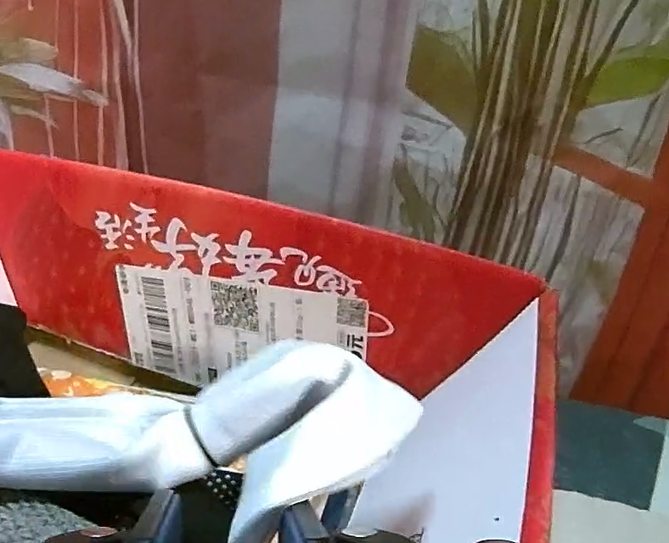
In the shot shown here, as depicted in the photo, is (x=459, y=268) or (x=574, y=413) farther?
(x=574, y=413)

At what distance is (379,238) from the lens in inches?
10.68

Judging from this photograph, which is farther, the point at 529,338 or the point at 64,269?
the point at 64,269

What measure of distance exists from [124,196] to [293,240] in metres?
0.087

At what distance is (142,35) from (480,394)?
1.214 ft

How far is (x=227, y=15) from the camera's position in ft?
1.430

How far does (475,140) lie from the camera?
1.469ft

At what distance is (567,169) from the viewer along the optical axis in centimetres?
43.9

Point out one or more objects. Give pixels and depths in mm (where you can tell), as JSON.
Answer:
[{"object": "cloth", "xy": [310, 433]}, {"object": "box", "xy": [429, 288], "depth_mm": 274}]

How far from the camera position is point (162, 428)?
0.506ft

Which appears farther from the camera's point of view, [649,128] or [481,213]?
[481,213]

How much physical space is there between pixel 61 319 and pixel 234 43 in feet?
0.779

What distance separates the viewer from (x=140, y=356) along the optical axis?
34.3 centimetres

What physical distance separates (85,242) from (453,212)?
10.87 inches

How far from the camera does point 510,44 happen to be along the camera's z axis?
0.406m

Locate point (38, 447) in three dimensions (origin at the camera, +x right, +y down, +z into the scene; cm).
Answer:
(-7.7, 4.5, 14.9)

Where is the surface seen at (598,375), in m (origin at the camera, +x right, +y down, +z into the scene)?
(0.231, 0.082, 0.511)

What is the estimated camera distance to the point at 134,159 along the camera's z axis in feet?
1.681
